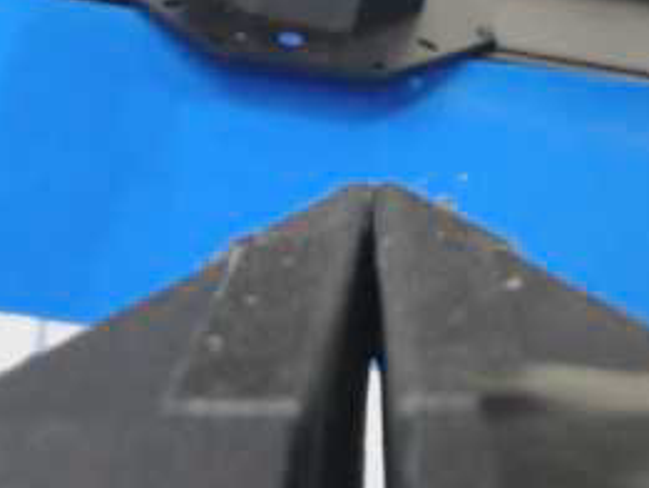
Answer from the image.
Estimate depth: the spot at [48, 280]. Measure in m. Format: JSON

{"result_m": 0.614}

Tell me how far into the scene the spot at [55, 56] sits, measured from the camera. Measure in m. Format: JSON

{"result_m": 0.759}

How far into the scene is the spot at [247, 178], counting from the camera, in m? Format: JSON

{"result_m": 0.696}

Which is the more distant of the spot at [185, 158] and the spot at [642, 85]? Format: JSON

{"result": "spot at [642, 85]"}

